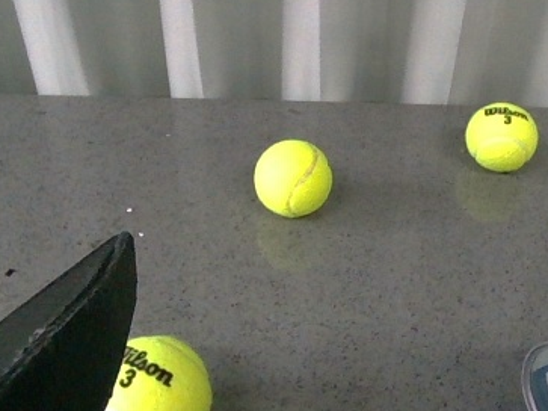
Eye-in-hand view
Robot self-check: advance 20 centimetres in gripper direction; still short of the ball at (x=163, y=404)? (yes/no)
no

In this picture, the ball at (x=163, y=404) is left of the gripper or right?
left

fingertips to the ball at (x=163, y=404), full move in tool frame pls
9.1 centimetres to the left, 20.8 centimetres down, 12.2 centimetres forward

